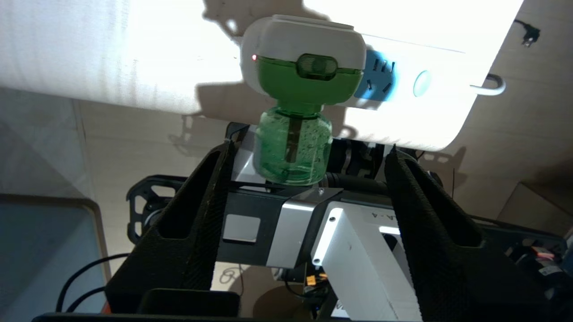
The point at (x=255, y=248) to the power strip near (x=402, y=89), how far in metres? 0.386 m
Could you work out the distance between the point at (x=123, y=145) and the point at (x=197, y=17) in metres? 1.008 m
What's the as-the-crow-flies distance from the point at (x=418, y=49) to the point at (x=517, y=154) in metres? 1.178 m
